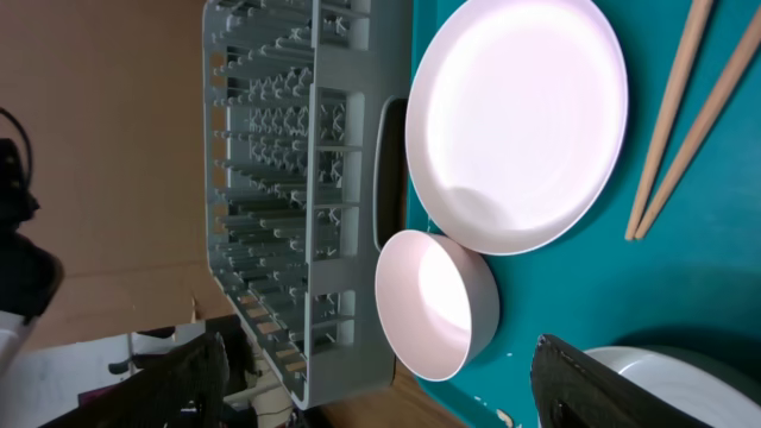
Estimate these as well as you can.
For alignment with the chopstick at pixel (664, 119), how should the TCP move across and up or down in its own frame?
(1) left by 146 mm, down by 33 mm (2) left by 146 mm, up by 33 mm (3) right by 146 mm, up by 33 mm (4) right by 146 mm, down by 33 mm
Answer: (3) right by 146 mm, up by 33 mm
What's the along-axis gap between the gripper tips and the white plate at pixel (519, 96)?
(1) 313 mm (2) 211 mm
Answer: (2) 211 mm
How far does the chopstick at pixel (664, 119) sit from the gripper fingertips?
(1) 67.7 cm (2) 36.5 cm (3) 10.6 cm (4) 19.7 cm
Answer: (4) 19.7 cm
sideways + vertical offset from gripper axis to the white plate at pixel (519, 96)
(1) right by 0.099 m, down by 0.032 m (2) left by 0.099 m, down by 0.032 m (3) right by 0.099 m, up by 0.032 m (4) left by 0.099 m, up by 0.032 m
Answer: (3) right by 0.099 m, up by 0.032 m
